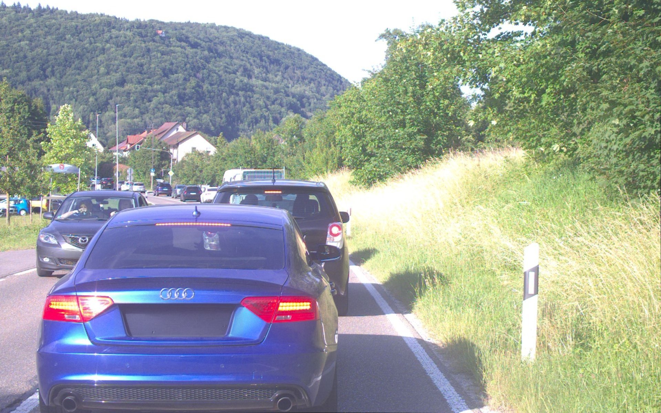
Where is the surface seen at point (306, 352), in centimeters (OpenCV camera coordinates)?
(-12, 83, 651)

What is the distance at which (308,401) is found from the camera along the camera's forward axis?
6567 mm

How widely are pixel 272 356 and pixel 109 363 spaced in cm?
88

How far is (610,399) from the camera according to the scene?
7628 millimetres

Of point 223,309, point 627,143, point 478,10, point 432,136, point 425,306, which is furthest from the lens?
point 432,136

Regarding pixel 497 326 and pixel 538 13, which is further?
pixel 538 13

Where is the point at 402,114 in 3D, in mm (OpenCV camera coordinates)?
(3605, -4232, 56916)

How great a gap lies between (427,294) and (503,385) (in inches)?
245

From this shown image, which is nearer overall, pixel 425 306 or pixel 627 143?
pixel 425 306

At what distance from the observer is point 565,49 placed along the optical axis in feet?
79.3

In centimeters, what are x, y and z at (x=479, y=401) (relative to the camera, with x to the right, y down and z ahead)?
(111, 145, 865)

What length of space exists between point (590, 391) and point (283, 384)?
2613 mm

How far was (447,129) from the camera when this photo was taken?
57.4m

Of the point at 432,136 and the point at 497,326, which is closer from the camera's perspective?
the point at 497,326

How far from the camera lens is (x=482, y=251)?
69.3ft

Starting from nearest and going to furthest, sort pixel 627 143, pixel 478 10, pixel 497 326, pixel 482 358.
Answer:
pixel 482 358 → pixel 497 326 → pixel 627 143 → pixel 478 10

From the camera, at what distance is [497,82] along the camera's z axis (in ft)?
91.4

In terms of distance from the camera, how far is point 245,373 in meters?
6.34

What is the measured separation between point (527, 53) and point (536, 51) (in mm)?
4050

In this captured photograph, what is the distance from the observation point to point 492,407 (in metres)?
8.34

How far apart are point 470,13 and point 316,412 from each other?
2119cm

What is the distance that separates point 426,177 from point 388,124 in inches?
324

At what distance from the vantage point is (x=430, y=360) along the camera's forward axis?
10.5 m
